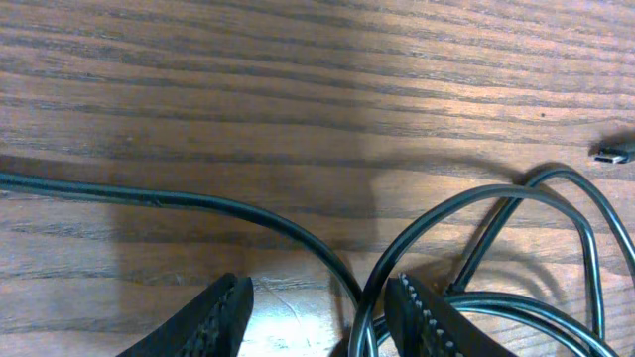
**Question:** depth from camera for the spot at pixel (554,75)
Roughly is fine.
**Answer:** I'd say 13 cm.

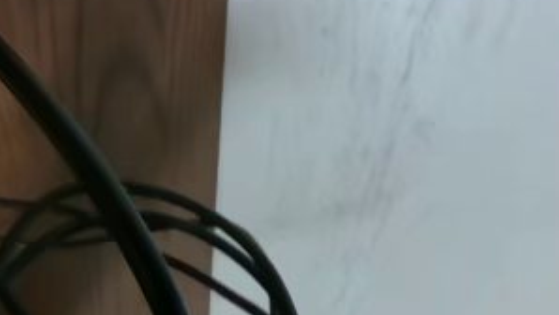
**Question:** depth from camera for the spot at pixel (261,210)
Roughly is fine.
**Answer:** I'd say 54 cm.

